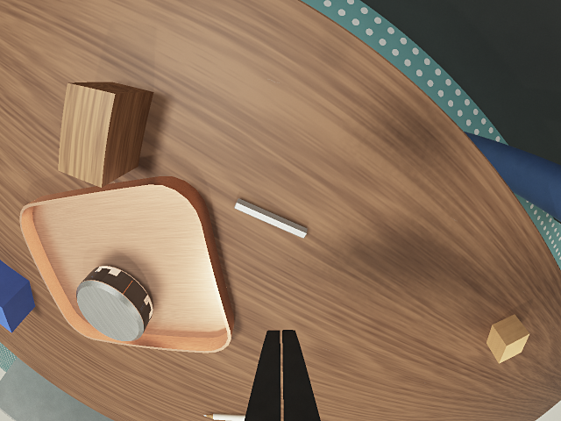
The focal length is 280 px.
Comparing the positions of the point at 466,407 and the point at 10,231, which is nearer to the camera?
the point at 10,231

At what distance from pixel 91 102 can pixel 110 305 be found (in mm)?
191

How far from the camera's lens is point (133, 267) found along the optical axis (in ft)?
0.828

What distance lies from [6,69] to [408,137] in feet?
1.337

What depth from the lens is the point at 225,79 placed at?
0.187 m

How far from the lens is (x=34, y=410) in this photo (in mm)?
657

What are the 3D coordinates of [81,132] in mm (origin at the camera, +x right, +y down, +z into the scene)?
(-132, -52, 148)

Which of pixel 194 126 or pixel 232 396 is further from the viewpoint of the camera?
pixel 232 396

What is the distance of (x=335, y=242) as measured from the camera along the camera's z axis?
237mm

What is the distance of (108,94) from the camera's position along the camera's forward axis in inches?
5.49

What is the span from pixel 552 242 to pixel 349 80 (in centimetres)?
174.3

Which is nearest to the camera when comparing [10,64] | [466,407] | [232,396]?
[10,64]

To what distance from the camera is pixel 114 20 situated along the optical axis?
0.164 metres

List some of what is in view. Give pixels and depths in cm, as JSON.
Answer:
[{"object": "block", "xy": [102, 130], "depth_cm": 14.8}, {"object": "can", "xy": [115, 303], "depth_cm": 22.8}, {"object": "marker", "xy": [226, 417], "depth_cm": 36.3}, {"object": "tray", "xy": [140, 250], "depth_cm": 24.4}]

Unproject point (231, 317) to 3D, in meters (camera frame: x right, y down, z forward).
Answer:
(-0.049, 0.107, 0.266)

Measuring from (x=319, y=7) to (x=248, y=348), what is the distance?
3.069 ft

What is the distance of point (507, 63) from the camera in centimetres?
46.5

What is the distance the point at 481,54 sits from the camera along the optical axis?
1.727 feet
